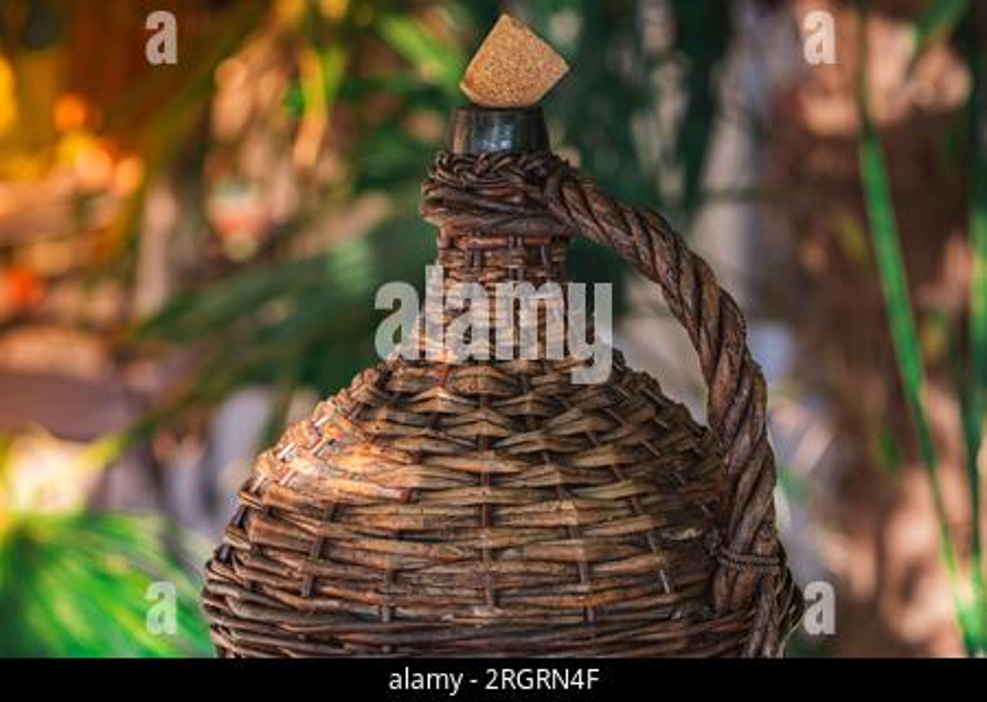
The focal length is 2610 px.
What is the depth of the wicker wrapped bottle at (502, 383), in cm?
111.0
